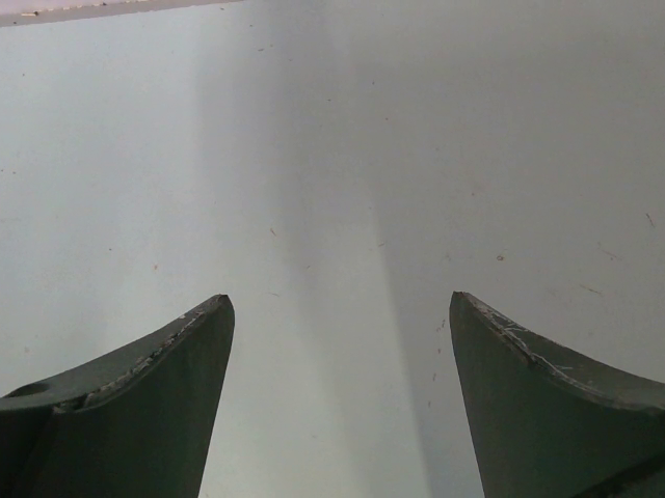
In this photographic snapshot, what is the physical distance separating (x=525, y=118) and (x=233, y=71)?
0.725ft

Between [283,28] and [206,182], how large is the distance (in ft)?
0.488

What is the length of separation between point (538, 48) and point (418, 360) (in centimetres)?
26.2

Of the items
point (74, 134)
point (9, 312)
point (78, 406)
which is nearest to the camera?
point (78, 406)

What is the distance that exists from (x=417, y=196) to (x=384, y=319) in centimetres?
8.7

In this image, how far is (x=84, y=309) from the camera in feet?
0.913

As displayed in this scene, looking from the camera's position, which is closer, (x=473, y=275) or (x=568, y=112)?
(x=473, y=275)

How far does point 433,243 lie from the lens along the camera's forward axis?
0.285m

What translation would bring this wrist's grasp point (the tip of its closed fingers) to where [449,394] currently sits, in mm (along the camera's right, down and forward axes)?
(64, 63, 101)

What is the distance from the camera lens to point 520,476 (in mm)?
90

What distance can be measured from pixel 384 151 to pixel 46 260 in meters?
0.235

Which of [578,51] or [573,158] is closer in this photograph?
[573,158]

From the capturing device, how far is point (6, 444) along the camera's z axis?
5.3 centimetres

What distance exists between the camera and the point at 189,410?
110mm

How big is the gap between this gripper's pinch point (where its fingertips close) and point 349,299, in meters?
0.125

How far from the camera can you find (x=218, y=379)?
13.5 centimetres

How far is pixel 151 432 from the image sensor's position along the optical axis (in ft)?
0.292

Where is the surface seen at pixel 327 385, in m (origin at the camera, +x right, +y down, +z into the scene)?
(-0.002, 0.078, 0.256)

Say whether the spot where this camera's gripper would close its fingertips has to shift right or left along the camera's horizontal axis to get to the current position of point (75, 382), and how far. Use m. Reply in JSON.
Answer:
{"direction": "left", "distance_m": 0.048}

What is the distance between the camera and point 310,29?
35.8 centimetres

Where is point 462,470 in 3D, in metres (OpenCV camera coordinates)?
(0.070, 0.119, 0.236)

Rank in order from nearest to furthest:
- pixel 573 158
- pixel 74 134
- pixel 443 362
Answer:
pixel 443 362
pixel 573 158
pixel 74 134

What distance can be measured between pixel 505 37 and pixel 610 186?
14.5cm

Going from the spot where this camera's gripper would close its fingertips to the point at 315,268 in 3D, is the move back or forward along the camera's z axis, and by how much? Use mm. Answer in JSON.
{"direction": "forward", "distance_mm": 133}

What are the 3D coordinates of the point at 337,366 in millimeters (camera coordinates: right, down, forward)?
(3, 68, 259)

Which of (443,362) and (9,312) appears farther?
(9,312)

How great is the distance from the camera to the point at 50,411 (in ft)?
0.196
